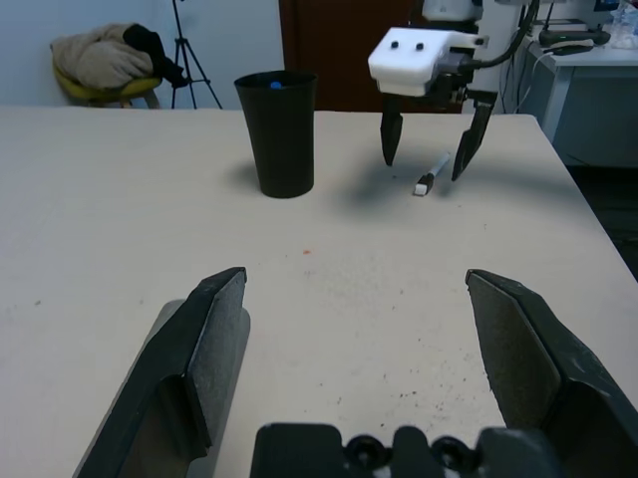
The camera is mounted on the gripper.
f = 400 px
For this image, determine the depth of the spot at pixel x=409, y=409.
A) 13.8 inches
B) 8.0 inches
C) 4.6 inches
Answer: B) 8.0 inches
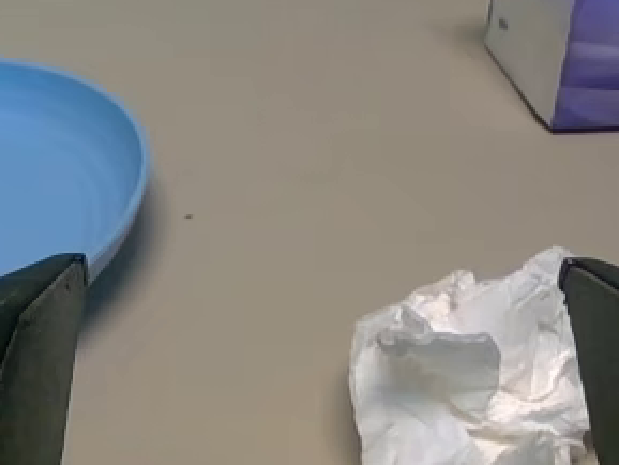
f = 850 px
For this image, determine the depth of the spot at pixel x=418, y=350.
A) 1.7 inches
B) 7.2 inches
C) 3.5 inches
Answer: B) 7.2 inches
